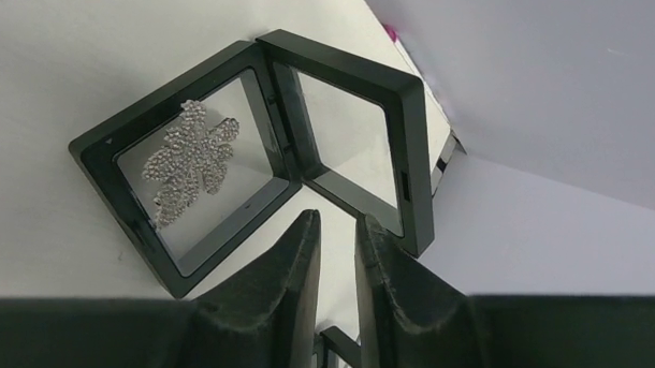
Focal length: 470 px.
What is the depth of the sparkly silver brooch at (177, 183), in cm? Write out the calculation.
True span ≈ 3.6 cm
Edge pixels: (154, 220), (212, 128)
Span in the image = sqrt((212 - 154)^2 + (220 - 128)^2) = 109 px
Depth = focal length * true span / span in the image = 470 * 3.6 / 109 = 15.5 cm
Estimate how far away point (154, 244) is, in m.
0.153
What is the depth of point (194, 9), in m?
0.148
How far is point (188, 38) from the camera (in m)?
0.149
